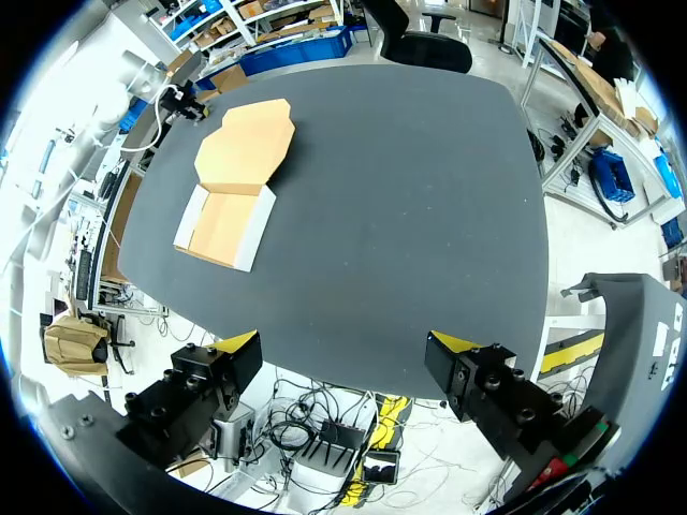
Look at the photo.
depth at the cardboard box seen at 228,192 - 0.408 m.
the bench seen at 420,194 observed depth - 0.322 m.
point 206,112 z distance from camera - 0.524 m.
Distance (the bench seen at 420,194, the cardboard box seen at 228,192) - 0.368 m.
depth at point 323,131 - 0.394 m.
distance from camera to point 404,130 - 0.356 m.
sensor-to-point 492,304 distance - 0.263 m.
